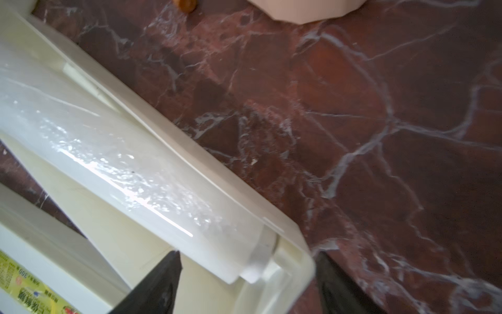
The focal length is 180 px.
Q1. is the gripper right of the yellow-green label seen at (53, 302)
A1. yes

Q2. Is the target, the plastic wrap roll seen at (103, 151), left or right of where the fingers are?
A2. left

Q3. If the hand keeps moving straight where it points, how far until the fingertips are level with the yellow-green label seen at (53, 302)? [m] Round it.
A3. about 0.03 m

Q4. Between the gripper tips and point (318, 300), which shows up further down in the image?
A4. point (318, 300)

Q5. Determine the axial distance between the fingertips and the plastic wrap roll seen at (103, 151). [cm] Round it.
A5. about 4 cm

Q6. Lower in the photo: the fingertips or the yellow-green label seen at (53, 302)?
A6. the yellow-green label seen at (53, 302)

